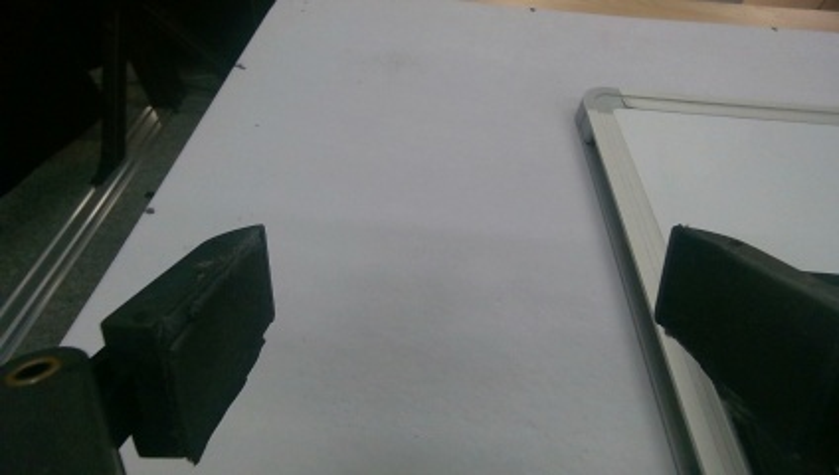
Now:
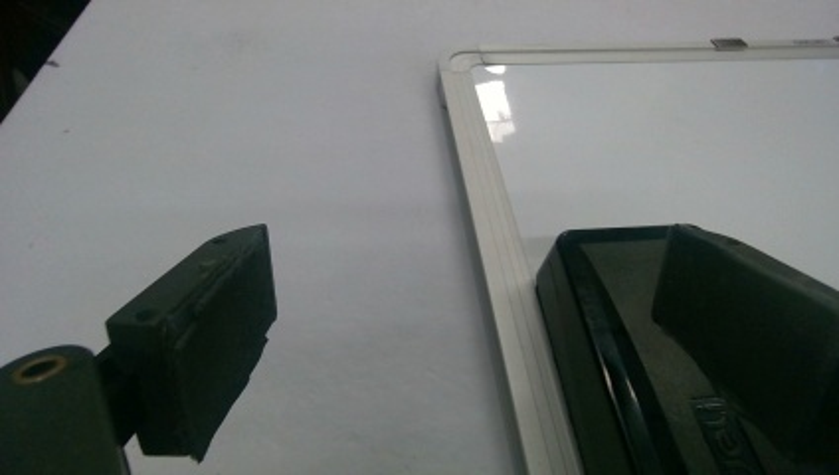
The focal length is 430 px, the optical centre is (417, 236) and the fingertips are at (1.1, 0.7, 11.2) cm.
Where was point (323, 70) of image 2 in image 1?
[473, 96]
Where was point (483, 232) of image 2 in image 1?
[642, 262]
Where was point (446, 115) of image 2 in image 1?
[592, 151]
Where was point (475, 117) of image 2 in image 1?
[624, 156]
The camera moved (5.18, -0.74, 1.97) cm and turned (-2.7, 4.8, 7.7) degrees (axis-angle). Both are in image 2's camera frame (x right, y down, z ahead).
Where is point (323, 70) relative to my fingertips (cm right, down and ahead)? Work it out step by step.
Match in image 1: (473, 96)
Lens distortion: small
With the camera's turn undone = (473, 96) rotated by (2.7, -4.8, -7.7) degrees = (417, 70)
Shift in x = 417 - 323 = 94 px
Pixels from centre = 417 - 417 = 0 px
Depth = (focal length * move right - pixels from centre * move ahead) / shift = (430 * 5.18 - 0 * 1.97) / 94 = (2227.4 - 0) / 94 = 2227.4 / 94 = 23.7 cm
Right of the camera = (x - centre x) * depth / focal length = (323 - 417) * 23.7 / 430 = -5.2 cm
Down from the camera = (y - centre y) * depth / focal length = (70 - 236) * 23.7 / 430 = -9.1 cm
Offset = (right, down, depth) - fingertips = (-5.2, -9.1, 23.7) - (1.1, 0.7, 11.2) = (-6.3, -9.8, 12.5) cm
Would closing now pinch that exact spot? no
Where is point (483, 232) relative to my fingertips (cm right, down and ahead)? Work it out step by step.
Match in image 1: (642, 262)
Lens distortion: small
With the camera's turn undone = (642, 262) rotated by (2.7, -4.8, -7.7) degrees = (598, 214)
Shift in x = 598 - 483 = 115 px
Pixels from centre = 598 - 417 = 181 px
Depth = (focal length * move right - pixels from centre * move ahead) / shift = (430 * 5.18 - 181 * 1.97) / 115 = (2227.4 - 356.57) / 115 = 1870.83 / 115 = 16.3 cm
Right of the camera = (x - centre x) * depth / focal length = (483 - 417) * 16.3 / 430 = 2.5 cm
Down from the camera = (y - centre y) * depth / focal length = (232 - 236) * 16.3 / 430 = -0.2 cm
Offset = (right, down, depth) - fingertips = (2.5, -0.2, 16.3) - (1.1, 0.7, 11.2) = (1.4, -0.9, 5.1) cm
Would closing now pinch that exact spot? no
